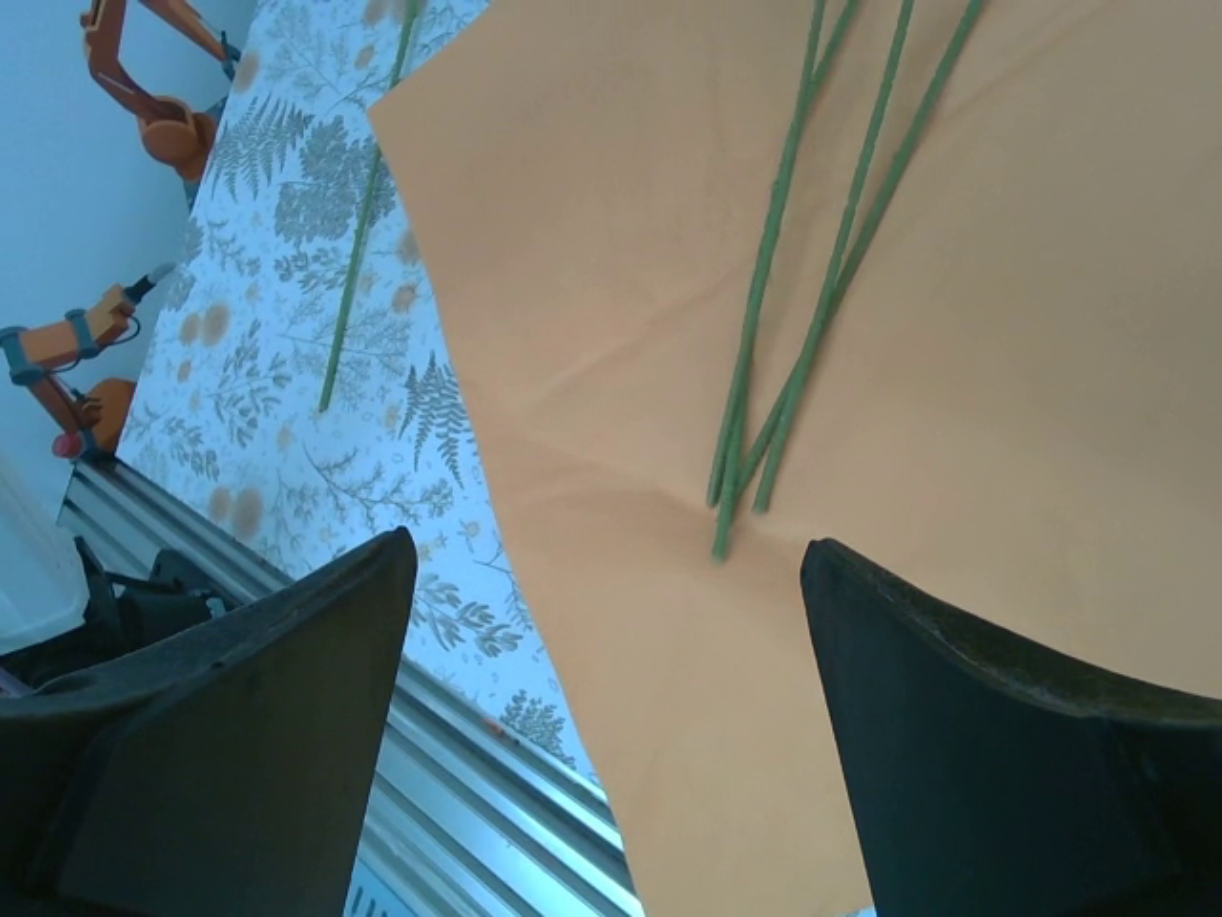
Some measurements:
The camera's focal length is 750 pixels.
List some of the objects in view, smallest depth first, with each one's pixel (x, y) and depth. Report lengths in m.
brown paper sheet: [1012, 409]; 0.296 m
green flower stem: [724, 474]; 0.355 m
floral tablecloth: [226, 419]; 0.603 m

